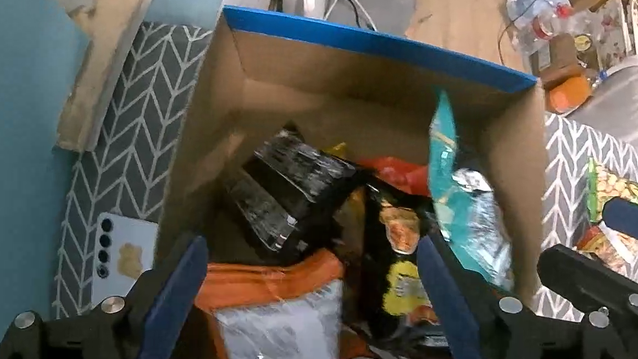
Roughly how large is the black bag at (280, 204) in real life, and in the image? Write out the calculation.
Real size: about 7.2 cm
Edge pixels: (251, 247), (319, 150)
Apparent size = sqrt((319 - 251)^2 + (247 - 150)^2) = 118 px
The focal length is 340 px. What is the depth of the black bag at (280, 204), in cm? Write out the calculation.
Distance = focal length * real size / apparent size = 340 * 7.2 / 118 = 20.7 cm
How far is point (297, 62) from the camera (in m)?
0.247
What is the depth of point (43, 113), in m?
0.221
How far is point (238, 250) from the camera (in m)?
0.266
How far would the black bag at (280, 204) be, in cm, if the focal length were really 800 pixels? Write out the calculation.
Distance = focal length * real size / apparent size = 800 * 7.2 / 118 = 48.8 cm
